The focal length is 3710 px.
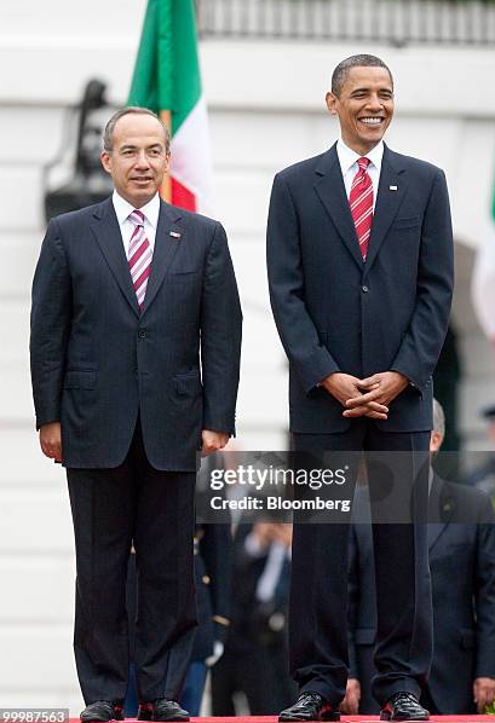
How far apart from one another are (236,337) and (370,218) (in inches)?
23.6

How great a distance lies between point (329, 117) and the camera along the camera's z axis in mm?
23521

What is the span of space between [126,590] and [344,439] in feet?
3.76

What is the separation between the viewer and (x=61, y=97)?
23.3 meters

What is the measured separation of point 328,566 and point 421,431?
54 centimetres

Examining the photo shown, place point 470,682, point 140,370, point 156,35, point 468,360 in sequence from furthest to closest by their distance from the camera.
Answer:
point 468,360, point 156,35, point 470,682, point 140,370

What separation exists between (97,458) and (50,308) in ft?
1.67

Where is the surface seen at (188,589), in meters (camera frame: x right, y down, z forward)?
(-0.19, 0.74, 12.06)

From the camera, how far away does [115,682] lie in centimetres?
1195

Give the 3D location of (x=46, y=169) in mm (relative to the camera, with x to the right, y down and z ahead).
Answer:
(-1262, -1205, 23271)

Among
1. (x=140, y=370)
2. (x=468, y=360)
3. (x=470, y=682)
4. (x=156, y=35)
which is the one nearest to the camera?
(x=140, y=370)

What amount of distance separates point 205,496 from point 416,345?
136cm

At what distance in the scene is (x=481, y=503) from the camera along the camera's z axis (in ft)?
47.5

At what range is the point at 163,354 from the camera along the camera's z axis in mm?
11947

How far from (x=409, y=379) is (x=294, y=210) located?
0.73 meters

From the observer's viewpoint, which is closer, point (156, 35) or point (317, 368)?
point (317, 368)

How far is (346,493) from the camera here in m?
12.3

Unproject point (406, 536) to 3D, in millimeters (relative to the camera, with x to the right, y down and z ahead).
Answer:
(519, 572, 12120)

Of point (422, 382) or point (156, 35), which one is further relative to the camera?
point (156, 35)

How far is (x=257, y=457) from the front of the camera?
12889 millimetres

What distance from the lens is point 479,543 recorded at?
47.0ft

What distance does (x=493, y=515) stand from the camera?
14.5 meters
